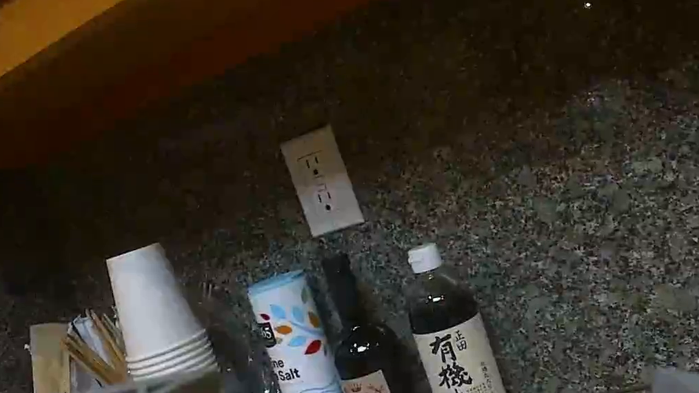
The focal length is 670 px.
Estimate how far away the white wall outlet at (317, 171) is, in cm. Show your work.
Physical size ≈ 11.1 cm
Endpoints: (304, 134), (339, 229)
Apparent size = √((339 − 304)² + (229 − 134)²) = 101 px
Depth = focal length × physical size ÷ apparent size = 670 × 11.1 ÷ 101 = 73.6 cm
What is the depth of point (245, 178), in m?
0.77
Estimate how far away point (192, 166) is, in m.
0.80
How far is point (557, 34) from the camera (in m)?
0.62
